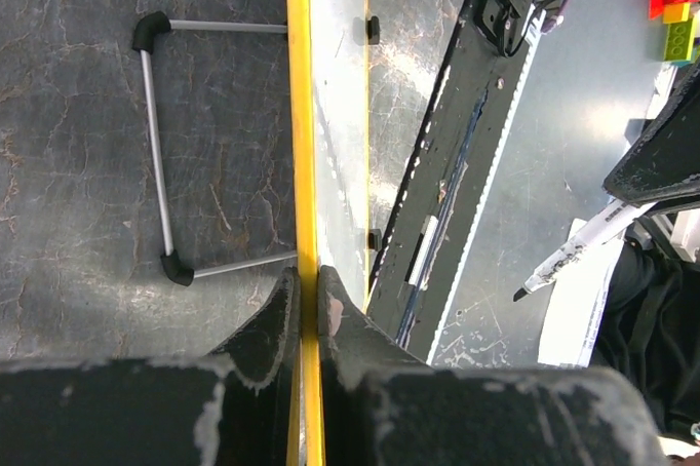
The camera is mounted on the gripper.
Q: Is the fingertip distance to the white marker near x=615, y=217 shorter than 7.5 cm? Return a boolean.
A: false
